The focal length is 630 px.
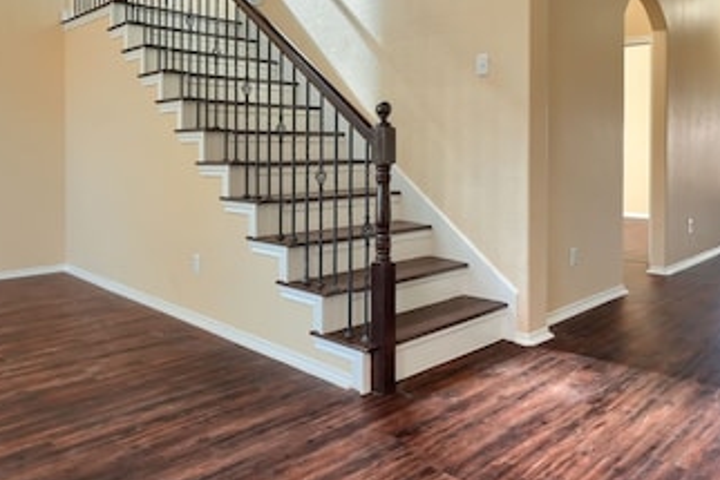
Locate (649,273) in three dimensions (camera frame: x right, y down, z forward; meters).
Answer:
(2.58, 0.26, 5.77)

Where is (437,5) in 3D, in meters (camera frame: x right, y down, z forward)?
(0.50, -1.55, 3.94)

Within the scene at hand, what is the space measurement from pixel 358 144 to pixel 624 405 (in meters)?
2.57

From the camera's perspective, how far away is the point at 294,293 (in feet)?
10.9

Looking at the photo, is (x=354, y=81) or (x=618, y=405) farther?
(x=354, y=81)

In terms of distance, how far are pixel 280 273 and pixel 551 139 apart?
199 centimetres

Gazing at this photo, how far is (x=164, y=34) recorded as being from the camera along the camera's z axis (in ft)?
15.8

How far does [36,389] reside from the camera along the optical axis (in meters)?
3.06

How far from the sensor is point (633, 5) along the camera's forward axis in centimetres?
649

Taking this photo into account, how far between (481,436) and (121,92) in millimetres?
3580

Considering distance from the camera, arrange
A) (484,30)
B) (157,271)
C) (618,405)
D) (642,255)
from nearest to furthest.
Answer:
1. (618,405)
2. (484,30)
3. (157,271)
4. (642,255)

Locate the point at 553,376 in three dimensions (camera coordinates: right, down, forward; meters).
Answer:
(0.98, 0.67, 3.35)

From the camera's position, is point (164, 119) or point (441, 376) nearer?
point (441, 376)

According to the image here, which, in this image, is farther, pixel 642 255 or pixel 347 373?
pixel 642 255

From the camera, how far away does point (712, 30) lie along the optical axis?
6.28 m

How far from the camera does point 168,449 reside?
8.31ft

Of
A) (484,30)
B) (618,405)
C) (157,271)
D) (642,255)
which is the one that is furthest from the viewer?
(642,255)

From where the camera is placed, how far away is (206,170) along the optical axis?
3807mm

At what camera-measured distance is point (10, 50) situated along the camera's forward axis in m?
5.10

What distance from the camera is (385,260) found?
304 centimetres

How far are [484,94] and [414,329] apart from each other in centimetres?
148

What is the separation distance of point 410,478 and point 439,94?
2493mm

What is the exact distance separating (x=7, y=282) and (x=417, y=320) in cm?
364
